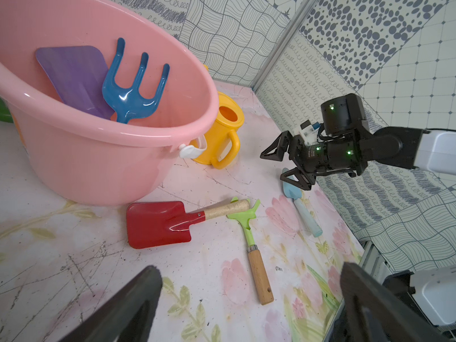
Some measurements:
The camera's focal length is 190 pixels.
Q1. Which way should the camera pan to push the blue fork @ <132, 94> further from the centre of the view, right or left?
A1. right

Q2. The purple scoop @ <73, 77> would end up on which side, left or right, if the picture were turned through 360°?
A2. left

